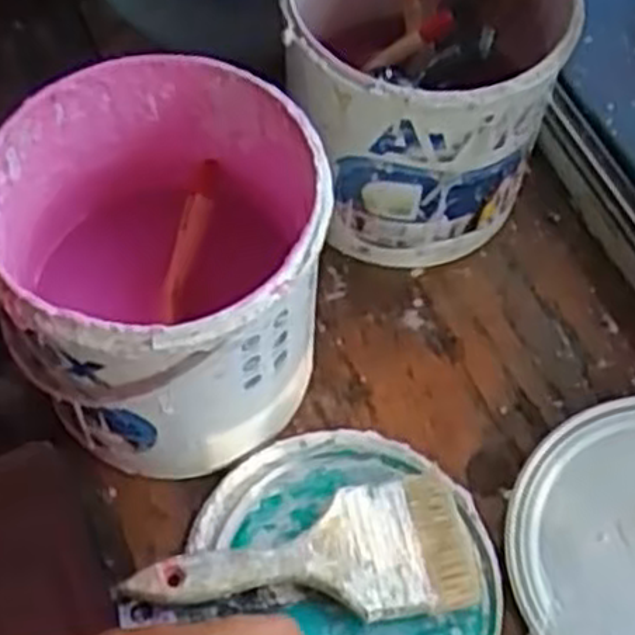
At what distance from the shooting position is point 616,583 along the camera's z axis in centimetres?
59.2

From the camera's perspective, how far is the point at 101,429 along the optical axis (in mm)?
578

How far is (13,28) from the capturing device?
82.2 cm

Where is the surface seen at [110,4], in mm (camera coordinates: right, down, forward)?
(-172, -259, 802)

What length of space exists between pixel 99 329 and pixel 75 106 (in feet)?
0.527

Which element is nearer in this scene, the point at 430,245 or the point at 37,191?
the point at 37,191

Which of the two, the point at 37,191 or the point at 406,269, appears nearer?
the point at 37,191

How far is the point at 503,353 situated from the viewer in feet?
2.202

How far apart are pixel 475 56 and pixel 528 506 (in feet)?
0.885

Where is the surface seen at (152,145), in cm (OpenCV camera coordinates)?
(-10.1, -10.5, 60.0)

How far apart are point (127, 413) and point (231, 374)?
2.66 inches

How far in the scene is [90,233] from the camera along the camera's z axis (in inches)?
24.05

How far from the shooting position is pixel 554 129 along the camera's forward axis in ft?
2.333

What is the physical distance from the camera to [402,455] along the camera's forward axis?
61.3 centimetres

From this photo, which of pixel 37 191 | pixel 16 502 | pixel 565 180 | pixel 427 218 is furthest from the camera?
pixel 16 502

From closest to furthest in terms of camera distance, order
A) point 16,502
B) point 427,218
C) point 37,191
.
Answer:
1. point 37,191
2. point 427,218
3. point 16,502

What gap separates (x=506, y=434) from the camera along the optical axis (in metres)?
0.647

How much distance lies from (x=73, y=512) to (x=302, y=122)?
35.45 inches

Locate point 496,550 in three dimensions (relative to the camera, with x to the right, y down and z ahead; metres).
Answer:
(0.107, 0.138, 0.615)

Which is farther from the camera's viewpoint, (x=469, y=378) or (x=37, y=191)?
(x=469, y=378)

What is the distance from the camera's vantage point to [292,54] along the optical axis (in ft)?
1.867

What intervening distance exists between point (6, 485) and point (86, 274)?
2.433 feet

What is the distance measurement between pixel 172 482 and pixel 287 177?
20.2 cm
